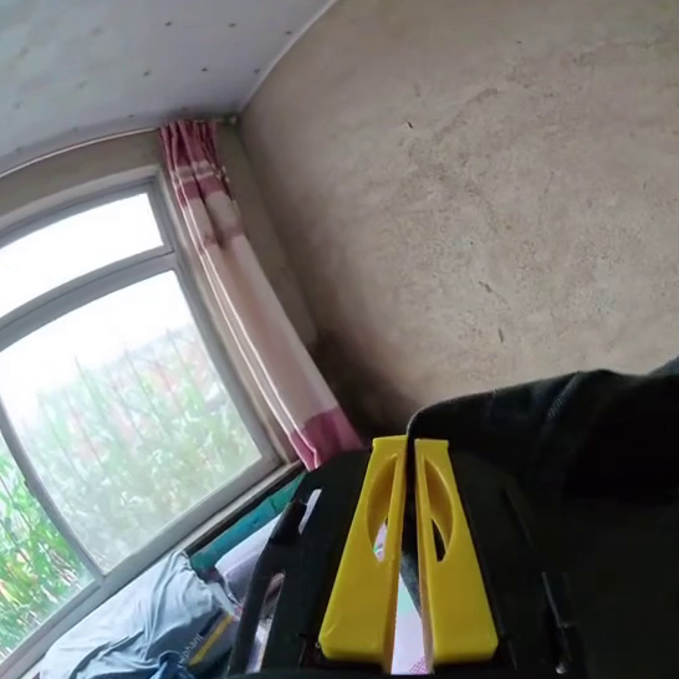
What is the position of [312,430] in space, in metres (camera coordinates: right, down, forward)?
(-0.123, 0.390, 1.512)

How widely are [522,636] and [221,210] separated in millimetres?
2005

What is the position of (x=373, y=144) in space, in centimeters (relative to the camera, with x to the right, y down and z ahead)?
(10.0, -81.7, 139.6)

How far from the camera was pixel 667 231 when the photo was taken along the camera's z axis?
69.9 centimetres

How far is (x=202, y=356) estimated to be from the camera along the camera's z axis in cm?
194.7

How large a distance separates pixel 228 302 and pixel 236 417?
0.67 meters

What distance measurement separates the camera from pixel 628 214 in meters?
0.78

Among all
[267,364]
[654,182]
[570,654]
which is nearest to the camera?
[570,654]

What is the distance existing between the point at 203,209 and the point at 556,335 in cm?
169.6

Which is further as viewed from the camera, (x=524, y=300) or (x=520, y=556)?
(x=524, y=300)

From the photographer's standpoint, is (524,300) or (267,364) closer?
(524,300)

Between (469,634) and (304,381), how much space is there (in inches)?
61.57

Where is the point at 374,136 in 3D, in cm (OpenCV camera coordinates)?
(10.1, -85.1, 137.9)

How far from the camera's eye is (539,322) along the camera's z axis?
1044 millimetres

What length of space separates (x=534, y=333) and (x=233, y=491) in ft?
5.41

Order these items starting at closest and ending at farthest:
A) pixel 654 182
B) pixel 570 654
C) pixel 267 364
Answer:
1. pixel 570 654
2. pixel 654 182
3. pixel 267 364

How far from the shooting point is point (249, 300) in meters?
1.64

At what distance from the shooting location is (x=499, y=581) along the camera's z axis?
0.185 feet

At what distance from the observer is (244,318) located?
1.59 m

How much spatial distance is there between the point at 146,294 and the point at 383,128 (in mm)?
1441

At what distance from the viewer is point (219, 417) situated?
1.89 m

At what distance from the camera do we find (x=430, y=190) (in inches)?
49.42
